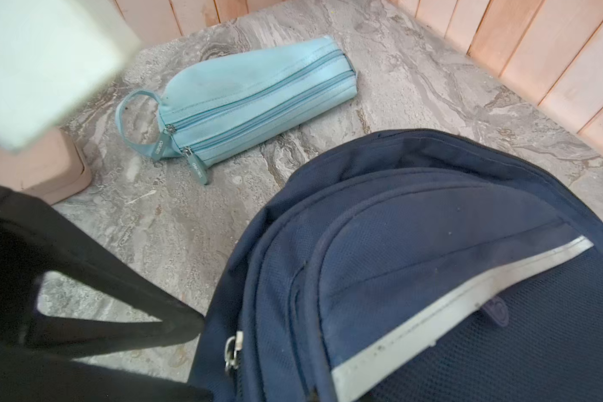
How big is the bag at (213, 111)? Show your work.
True size ≈ 24.5 cm
Opposite edges: (142, 154), (333, 41)
Apparent size = √((333 - 142)² + (154 - 41)²) = 222 px
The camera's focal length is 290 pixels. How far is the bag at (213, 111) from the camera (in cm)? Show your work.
Depth = focal length × true size / apparent size = 290 × 24.5 / 222 = 32.0 cm
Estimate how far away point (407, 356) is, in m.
0.090
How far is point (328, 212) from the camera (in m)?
0.143
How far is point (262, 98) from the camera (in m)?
0.310
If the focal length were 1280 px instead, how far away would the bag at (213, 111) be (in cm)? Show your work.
Depth = focal length × true size / apparent size = 1280 × 24.5 / 222 = 141.3 cm
